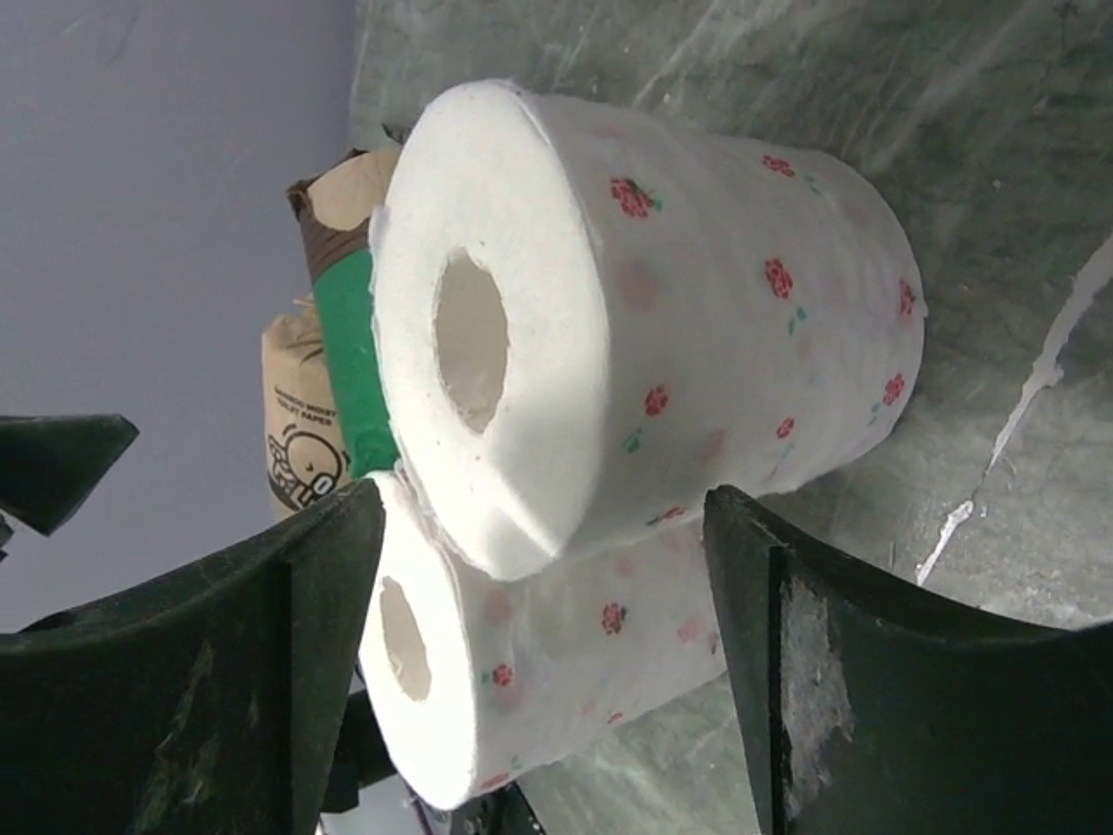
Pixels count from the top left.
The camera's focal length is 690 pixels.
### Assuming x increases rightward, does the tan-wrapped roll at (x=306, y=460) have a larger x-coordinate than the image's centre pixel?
no

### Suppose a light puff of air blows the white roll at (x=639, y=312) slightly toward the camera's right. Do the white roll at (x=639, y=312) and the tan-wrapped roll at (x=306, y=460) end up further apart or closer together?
further apart

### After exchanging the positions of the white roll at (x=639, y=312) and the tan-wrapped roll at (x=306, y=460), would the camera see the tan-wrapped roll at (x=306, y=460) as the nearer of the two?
yes

